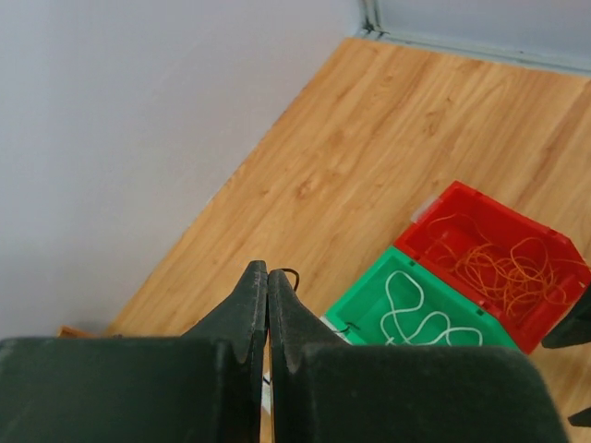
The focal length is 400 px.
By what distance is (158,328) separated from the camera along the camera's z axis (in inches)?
24.58

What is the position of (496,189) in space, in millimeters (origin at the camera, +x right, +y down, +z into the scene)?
(283, -45, 580)

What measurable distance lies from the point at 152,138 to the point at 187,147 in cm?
6.8

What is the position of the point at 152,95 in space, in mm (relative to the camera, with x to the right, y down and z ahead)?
(-205, -180, 558)

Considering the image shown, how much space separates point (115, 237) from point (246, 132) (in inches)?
11.72

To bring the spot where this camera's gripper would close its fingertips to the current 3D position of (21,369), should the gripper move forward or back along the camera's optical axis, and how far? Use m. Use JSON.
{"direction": "back", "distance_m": 0.117}

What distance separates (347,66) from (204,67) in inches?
12.54

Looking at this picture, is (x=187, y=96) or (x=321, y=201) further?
(x=321, y=201)

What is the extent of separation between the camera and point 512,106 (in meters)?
0.64

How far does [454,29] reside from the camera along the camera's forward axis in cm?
78.7

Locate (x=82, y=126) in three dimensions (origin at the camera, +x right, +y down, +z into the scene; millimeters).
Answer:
(-275, -122, 496)

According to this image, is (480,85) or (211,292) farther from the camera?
(480,85)

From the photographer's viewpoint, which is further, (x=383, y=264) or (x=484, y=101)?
(x=484, y=101)

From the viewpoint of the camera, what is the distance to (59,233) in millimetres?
527

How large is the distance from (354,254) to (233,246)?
20.3cm

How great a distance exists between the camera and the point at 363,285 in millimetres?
483

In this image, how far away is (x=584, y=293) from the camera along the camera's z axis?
0.33 m

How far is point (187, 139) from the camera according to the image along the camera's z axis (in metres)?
0.64

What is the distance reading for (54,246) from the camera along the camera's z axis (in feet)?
1.74

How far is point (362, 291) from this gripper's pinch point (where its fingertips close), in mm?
360

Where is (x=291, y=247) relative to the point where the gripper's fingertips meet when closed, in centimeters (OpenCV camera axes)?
(0.3, 2.1, 48.1)

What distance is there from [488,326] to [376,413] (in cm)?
44.4

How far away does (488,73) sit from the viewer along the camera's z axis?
690 mm

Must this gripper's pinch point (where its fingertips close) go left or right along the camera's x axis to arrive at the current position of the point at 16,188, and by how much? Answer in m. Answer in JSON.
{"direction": "left", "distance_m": 0.331}

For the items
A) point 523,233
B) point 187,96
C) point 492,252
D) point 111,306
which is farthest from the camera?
point 111,306

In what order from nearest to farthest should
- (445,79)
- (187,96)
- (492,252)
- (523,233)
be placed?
(523,233), (492,252), (187,96), (445,79)

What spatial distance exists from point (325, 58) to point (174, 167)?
40.5 cm
